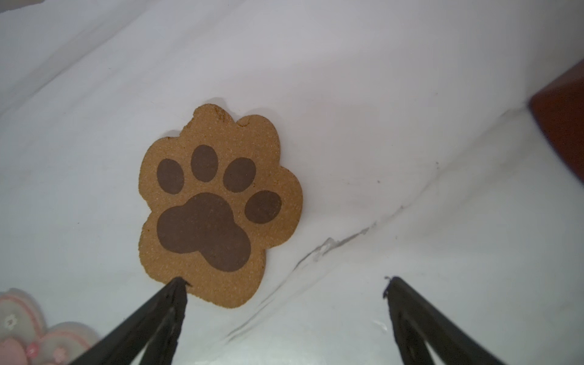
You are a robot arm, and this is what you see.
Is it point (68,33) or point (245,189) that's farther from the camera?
point (68,33)
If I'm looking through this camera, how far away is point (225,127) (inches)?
5.6 inches
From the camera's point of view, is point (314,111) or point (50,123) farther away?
point (50,123)
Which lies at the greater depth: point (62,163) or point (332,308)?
point (62,163)
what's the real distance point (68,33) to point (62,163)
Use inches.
4.2 inches
